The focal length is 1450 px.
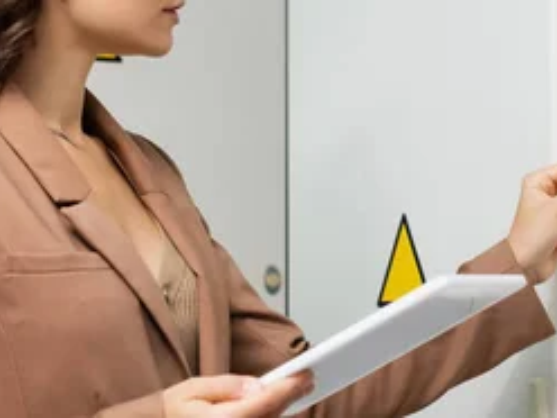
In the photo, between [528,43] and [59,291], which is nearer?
[59,291]

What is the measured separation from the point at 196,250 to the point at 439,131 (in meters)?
0.43

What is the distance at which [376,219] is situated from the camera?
5.97 feet

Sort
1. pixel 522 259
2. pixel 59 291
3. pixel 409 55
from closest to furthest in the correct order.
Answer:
1. pixel 59 291
2. pixel 522 259
3. pixel 409 55

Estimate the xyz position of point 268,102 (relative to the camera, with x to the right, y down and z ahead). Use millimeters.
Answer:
(-14, -152, 2060)

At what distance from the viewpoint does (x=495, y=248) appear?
149cm

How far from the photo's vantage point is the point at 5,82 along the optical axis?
4.38 ft

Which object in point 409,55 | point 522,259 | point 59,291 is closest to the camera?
point 59,291

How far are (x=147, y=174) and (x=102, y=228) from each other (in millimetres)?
190

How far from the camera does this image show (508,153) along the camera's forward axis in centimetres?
160

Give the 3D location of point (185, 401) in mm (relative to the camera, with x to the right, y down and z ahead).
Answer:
(-71, 147, 1113)

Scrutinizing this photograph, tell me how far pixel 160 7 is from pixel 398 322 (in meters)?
0.47

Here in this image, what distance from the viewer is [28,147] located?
51.1 inches

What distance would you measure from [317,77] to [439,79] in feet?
0.96

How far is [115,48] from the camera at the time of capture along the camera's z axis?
138cm

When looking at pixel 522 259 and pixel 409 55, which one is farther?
pixel 409 55

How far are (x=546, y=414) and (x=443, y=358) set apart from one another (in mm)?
128

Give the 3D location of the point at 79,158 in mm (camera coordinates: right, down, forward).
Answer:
(-192, -49, 1409)

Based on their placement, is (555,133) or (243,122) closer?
(555,133)

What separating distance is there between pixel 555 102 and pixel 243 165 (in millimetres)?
631

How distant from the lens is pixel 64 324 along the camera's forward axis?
1.22m

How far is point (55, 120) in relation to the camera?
55.2 inches

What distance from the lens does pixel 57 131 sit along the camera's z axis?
4.60ft
